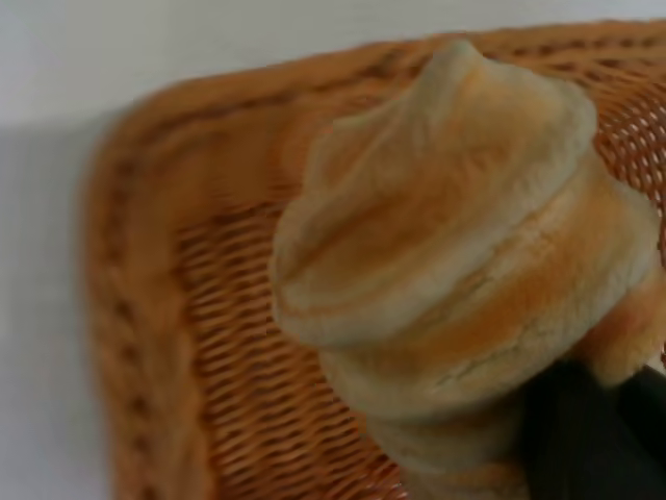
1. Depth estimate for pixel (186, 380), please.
Approx. 212 mm
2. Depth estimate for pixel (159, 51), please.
Approx. 218 mm
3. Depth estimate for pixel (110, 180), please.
Approx. 203 mm
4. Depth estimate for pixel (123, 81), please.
Approx. 213 mm
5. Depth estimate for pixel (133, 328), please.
Approx. 205 mm
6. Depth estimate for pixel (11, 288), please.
Approx. 199 mm
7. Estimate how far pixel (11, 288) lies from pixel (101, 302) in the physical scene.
Approx. 27 mm
